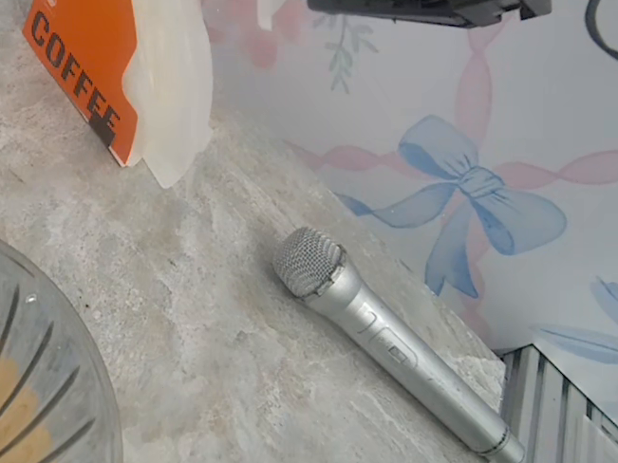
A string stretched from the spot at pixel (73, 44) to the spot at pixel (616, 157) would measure 0.413 m.
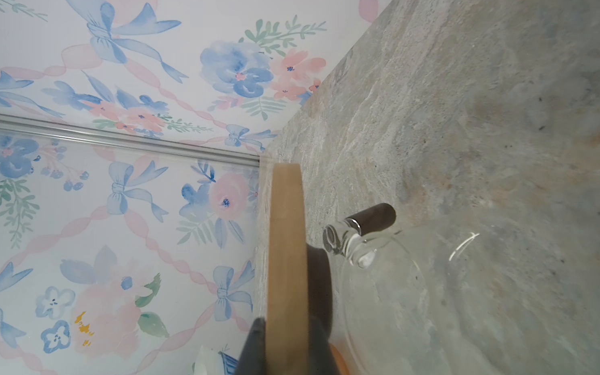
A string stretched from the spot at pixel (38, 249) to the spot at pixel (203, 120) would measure 0.495 m.
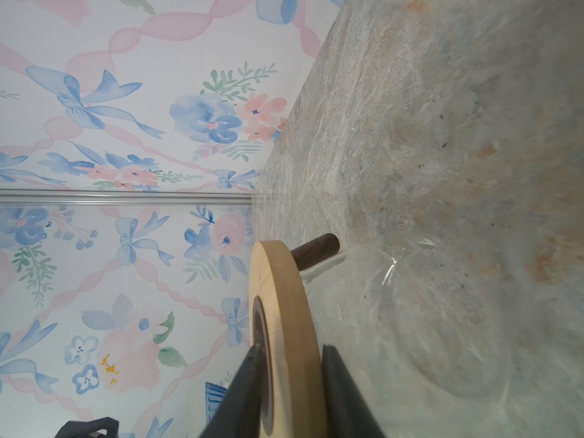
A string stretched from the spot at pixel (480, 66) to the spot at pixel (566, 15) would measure 0.035 m.
